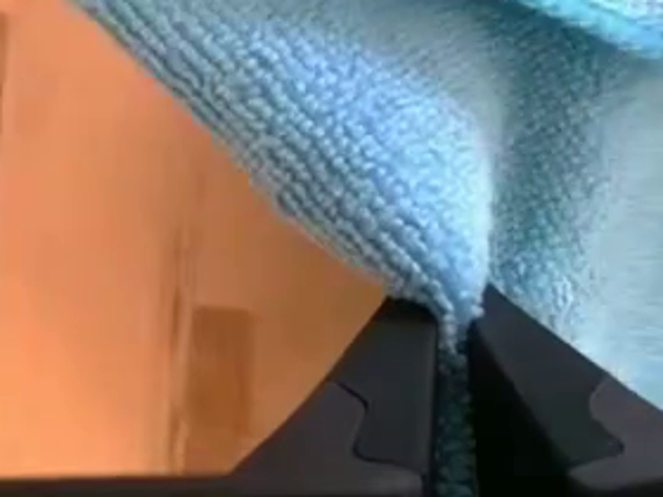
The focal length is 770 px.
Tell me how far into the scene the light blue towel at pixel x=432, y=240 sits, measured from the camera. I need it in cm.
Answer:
9.4 cm
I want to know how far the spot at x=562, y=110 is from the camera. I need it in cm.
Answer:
12.1 cm
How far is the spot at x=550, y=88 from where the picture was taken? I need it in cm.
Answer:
12.0 cm
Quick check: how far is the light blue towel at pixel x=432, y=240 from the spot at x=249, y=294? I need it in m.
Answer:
0.064 m
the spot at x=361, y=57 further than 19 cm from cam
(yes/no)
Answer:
no
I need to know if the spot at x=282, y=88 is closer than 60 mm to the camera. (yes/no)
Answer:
no
